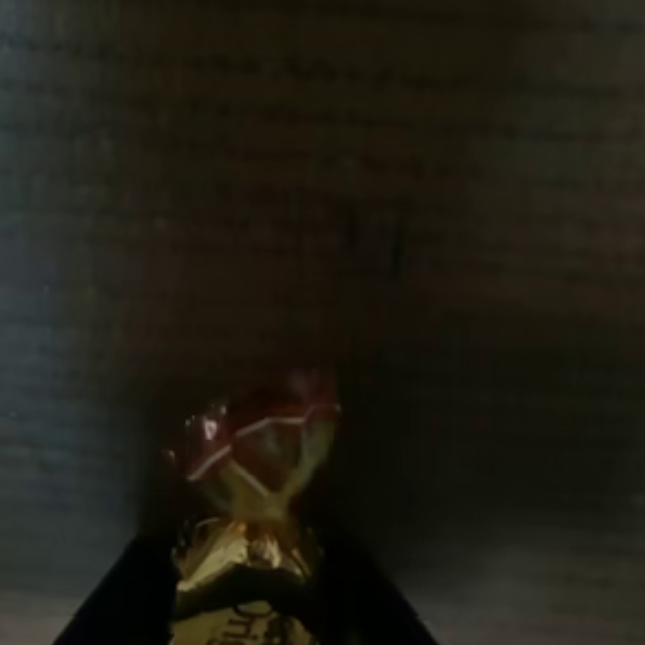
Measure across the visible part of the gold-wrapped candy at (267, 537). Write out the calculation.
Actual size ≈ 1.6 cm
Edges: (185, 534), (313, 540)
Apparent size = sqrt((313 - 185)^2 + (540 - 534)^2) = 128 px
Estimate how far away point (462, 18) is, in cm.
6.8
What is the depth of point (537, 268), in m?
0.08
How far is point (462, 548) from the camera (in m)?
0.10
